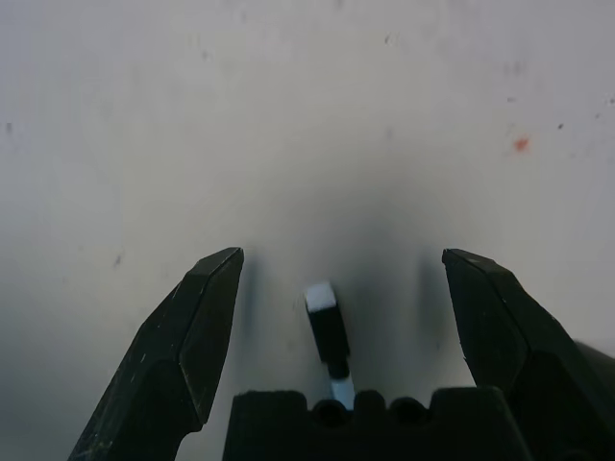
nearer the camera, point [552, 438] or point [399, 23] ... point [552, 438]
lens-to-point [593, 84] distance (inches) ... 5.7
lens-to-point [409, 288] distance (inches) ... 6.1
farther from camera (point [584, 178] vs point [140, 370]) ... point [584, 178]
